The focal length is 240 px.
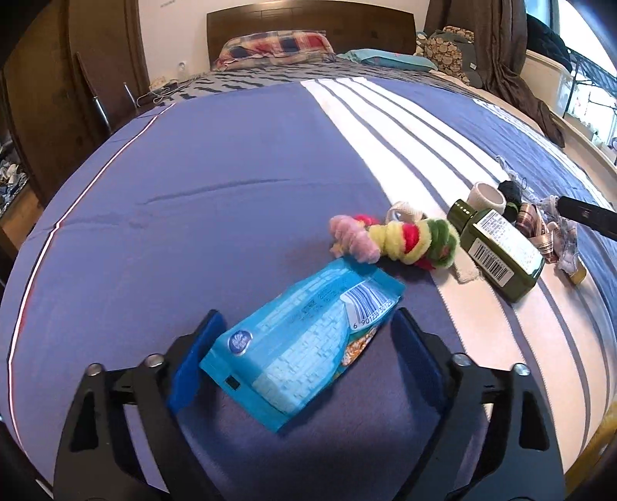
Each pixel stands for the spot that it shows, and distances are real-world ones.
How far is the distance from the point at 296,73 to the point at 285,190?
853mm

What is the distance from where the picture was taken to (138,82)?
1.07 m

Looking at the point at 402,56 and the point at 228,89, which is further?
the point at 402,56

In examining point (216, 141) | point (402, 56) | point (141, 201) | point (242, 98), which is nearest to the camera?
point (141, 201)

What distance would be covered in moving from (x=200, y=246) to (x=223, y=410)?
0.11 meters

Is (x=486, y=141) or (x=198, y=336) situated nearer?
(x=198, y=336)

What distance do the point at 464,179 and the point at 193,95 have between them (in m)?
0.82

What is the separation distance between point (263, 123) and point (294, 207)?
0.21m

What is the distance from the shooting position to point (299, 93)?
1.461 ft

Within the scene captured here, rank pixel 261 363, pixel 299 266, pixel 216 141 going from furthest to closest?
pixel 216 141
pixel 299 266
pixel 261 363

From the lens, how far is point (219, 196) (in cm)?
18.9

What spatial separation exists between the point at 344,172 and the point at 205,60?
175.5 cm

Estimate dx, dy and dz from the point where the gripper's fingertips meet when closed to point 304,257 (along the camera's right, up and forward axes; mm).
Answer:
(-3, 29, 14)

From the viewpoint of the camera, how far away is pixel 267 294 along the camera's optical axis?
0.419 feet

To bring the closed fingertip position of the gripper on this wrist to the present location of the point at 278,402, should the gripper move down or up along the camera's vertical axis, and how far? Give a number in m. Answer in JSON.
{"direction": "down", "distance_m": 0.019}

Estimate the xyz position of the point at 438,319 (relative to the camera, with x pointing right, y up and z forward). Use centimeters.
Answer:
(7.1, -3.9, 11.3)

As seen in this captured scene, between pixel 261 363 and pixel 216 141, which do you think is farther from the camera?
pixel 216 141

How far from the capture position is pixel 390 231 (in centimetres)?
12.7

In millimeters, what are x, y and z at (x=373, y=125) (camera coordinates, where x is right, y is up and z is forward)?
(90, 174, 297)

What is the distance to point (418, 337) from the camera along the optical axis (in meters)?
0.08

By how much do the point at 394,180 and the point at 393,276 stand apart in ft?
0.35

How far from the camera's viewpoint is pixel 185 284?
132mm

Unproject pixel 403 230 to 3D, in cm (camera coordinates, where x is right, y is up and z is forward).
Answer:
(5.2, 1.0, 12.5)

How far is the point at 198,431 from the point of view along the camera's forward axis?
0.08 m

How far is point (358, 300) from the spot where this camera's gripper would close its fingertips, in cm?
3.8

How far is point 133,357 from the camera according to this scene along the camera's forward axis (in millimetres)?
98

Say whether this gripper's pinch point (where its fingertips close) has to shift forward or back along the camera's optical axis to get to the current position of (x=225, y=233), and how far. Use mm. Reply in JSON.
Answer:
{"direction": "forward", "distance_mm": 29}
